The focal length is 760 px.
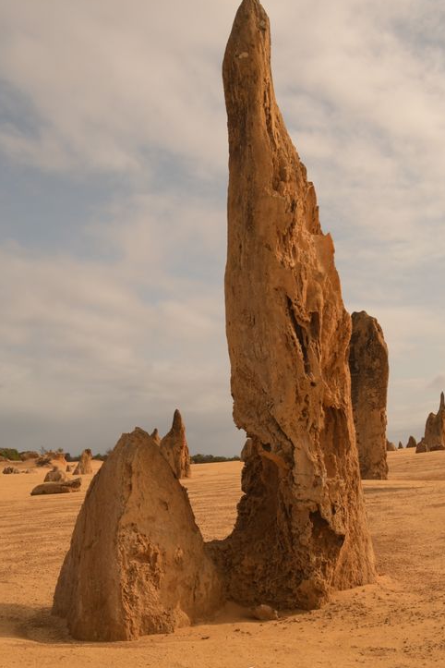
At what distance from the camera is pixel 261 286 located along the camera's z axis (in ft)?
19.0

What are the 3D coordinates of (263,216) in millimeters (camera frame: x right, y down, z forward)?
(316, -895, 5869)

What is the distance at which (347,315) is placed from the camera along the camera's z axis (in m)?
6.56

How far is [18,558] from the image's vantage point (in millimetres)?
8823

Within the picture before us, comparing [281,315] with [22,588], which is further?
[22,588]

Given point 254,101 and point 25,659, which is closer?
point 25,659

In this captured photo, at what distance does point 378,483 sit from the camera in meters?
13.8

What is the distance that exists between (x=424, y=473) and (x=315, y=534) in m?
13.6

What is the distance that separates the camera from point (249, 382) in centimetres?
596

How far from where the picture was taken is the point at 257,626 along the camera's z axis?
5329mm

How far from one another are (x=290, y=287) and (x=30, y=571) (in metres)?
4.43

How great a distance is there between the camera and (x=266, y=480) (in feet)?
21.3

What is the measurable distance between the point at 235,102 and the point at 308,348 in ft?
6.87

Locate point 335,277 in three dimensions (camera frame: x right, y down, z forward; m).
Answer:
(0.96, -0.48, 6.48)

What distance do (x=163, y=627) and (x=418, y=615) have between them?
1777 millimetres

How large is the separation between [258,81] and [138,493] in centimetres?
331

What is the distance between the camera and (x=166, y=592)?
17.7ft

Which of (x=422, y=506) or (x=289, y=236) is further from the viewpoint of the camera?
(x=422, y=506)

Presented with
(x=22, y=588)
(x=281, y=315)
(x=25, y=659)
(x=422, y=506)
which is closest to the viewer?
(x=25, y=659)

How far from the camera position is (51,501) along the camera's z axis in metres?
15.9

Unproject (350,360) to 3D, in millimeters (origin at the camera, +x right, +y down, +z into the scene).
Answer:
(2800, 587, 16626)

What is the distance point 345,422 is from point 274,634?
74.6 inches

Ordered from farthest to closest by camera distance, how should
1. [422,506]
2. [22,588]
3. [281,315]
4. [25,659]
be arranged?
[422,506]
[22,588]
[281,315]
[25,659]
